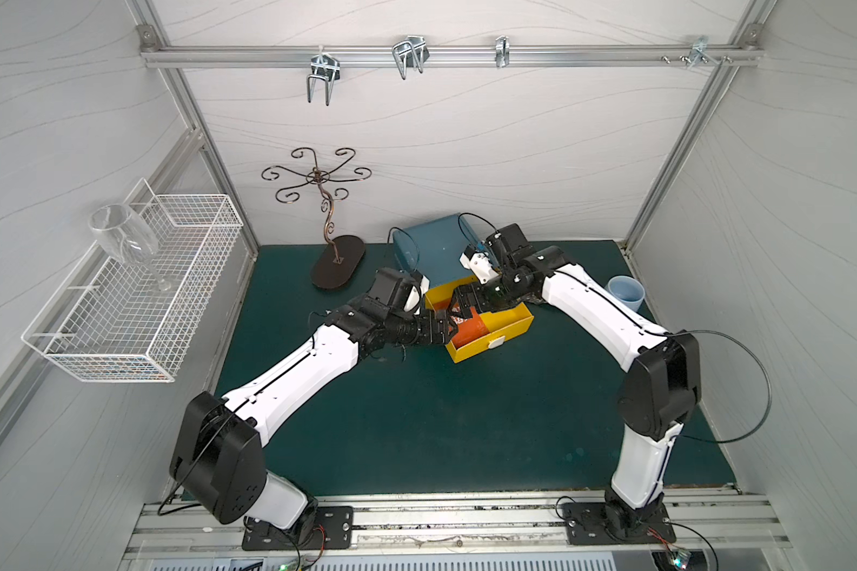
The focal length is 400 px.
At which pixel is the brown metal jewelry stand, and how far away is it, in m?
(340, 256), 1.170 m
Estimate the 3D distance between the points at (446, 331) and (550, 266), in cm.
22.1
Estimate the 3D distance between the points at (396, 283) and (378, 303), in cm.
4.4
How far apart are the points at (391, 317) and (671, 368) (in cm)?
42.3
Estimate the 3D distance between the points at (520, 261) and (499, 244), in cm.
7.2
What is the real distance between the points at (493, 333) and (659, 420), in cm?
34.2
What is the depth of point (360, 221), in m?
1.200
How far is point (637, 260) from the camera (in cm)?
127.3
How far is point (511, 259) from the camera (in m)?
0.690
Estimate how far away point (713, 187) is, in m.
0.919
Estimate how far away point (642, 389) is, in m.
0.493
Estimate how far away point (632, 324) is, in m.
0.531
